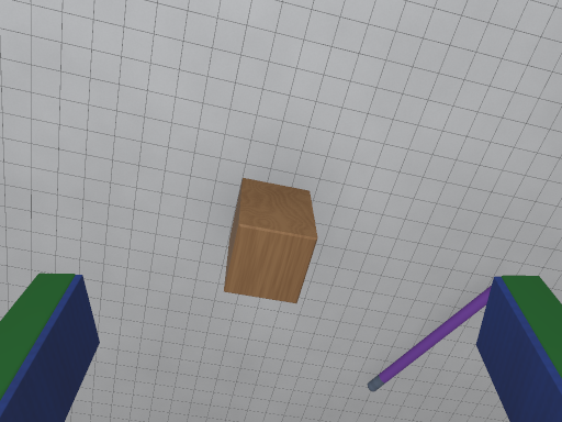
- distance from camera to the pen located at (430, 341) (cm): 33.2
- the block located at (270, 242) range from camera (cm): 23.7
- the spot at (194, 419)–the pen located at (430, 341) distance (cm): 18.3
- the spot at (485, 60) depth estimate (cm): 24.7
- distance from the block located at (270, 242) to the spot at (184, 6) (cm): 11.7
- the spot at (457, 263) depth (from camera) (cm): 30.9
